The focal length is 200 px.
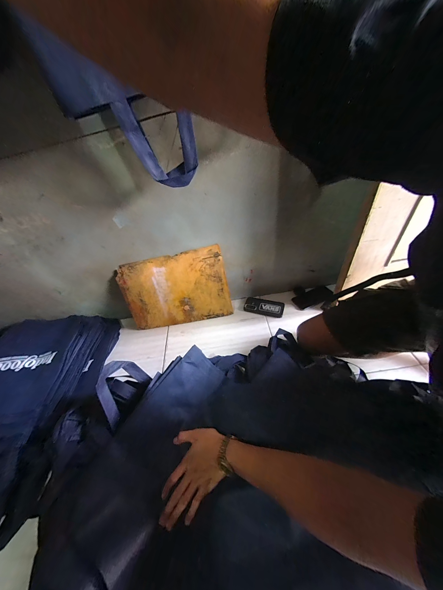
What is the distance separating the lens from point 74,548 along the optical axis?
339 mm

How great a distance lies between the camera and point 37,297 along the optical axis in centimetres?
79.1

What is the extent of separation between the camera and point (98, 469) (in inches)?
16.83

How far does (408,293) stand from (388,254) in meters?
0.174

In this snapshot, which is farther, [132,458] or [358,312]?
[358,312]

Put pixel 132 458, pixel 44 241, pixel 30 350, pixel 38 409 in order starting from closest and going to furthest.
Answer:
1. pixel 132 458
2. pixel 38 409
3. pixel 44 241
4. pixel 30 350

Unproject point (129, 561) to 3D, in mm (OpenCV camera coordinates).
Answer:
(-151, 438, 332)

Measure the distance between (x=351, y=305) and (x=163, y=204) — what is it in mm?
618

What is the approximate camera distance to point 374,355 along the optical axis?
0.557 metres

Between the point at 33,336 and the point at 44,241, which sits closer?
the point at 44,241

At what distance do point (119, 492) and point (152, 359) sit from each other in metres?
0.381

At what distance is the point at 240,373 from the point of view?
0.568 metres

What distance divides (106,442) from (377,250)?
874 millimetres

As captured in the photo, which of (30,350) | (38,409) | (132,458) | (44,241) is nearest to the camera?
(132,458)

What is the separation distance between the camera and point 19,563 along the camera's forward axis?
17.29 inches

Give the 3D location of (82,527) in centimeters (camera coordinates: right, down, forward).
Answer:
(-24.7, 41.5, 35.9)

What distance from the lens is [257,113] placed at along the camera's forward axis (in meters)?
0.151

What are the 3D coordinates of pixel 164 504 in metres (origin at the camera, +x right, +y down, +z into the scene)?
(-0.110, 0.407, 0.391)

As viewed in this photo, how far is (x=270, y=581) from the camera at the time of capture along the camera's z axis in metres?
0.307

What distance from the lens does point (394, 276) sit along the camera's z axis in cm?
51.7

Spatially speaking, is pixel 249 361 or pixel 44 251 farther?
pixel 44 251

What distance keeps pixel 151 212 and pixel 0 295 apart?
0.682 m

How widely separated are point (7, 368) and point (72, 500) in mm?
557
